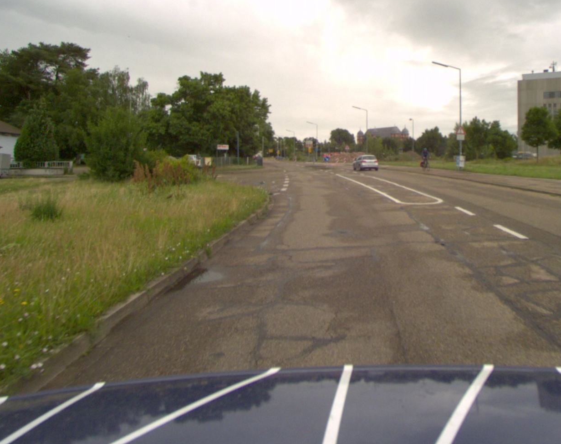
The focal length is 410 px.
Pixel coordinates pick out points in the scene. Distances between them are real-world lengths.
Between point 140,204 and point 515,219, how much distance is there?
928 cm

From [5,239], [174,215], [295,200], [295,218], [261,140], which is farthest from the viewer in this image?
[261,140]

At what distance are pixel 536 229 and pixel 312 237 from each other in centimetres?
487

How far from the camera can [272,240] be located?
28.0 feet

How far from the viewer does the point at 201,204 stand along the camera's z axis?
1185 cm

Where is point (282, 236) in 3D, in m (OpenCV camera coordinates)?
(0.11, 0.28, 8.97)

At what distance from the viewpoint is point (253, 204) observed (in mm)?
11631

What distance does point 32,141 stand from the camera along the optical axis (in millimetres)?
38636

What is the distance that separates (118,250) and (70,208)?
476 cm

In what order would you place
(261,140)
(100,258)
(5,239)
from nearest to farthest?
(100,258) → (5,239) → (261,140)

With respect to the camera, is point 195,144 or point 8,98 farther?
point 8,98

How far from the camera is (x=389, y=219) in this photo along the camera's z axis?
10483mm

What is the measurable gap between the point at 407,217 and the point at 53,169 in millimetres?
36728

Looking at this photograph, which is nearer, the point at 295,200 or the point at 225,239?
the point at 225,239

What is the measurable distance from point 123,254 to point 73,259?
637 mm

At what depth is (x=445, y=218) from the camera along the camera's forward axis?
10.3 metres

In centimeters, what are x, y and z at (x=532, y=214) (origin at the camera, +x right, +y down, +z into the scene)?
(675, -14, 1019)

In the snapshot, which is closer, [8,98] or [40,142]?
[40,142]

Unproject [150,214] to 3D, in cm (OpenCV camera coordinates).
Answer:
(-272, -21, 977)

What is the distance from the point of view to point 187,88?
39576 millimetres

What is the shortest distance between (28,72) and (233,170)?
5043cm

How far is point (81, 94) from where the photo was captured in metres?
66.3

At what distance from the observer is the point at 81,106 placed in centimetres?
6216
